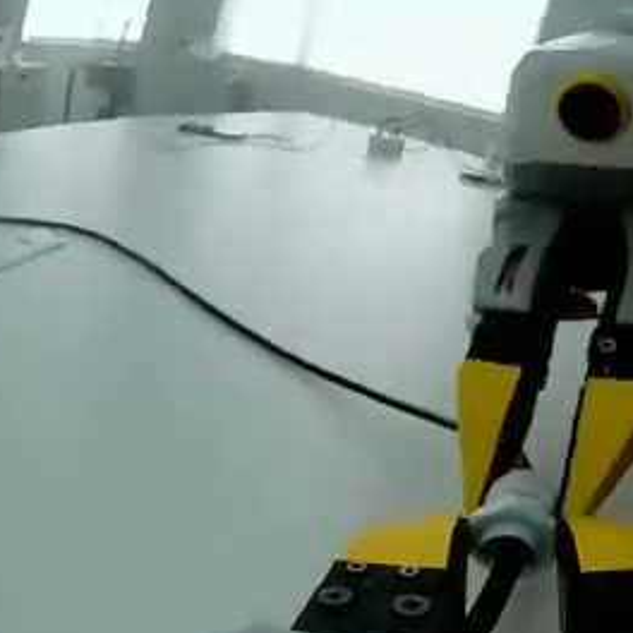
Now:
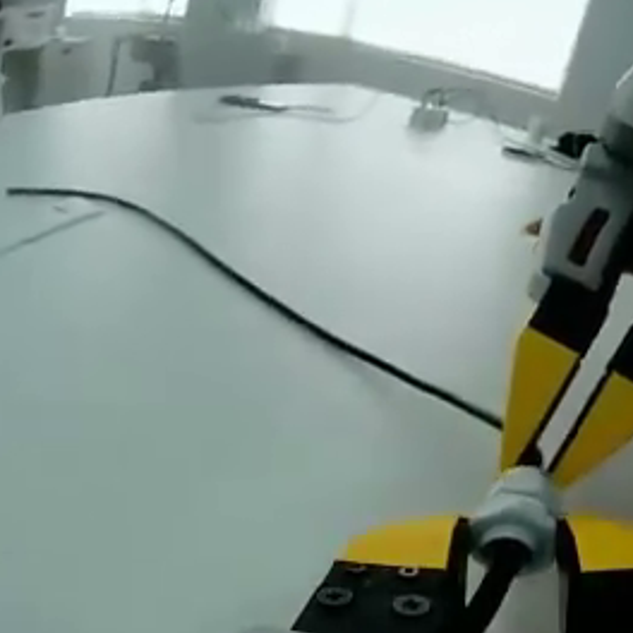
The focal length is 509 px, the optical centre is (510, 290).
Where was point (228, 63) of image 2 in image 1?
[185, 90]
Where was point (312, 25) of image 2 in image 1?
[268, 52]
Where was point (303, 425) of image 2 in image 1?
[277, 458]
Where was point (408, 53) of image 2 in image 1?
[362, 80]
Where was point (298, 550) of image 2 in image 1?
[283, 586]
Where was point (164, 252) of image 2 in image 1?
[127, 283]
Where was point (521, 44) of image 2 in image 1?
[475, 70]
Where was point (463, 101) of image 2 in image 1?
[419, 129]
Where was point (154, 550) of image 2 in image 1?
[135, 591]
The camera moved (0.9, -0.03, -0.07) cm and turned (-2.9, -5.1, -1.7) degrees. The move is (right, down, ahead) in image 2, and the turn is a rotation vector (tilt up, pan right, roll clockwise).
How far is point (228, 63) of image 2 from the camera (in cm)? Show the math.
Same point in image 1: (185, 90)
Lens distortion: too large to triangulate
Depth: about 238.8 cm
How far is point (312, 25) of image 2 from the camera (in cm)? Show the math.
Same point in image 1: (268, 52)
Lens distortion: too large to triangulate
Depth: about 235.0 cm
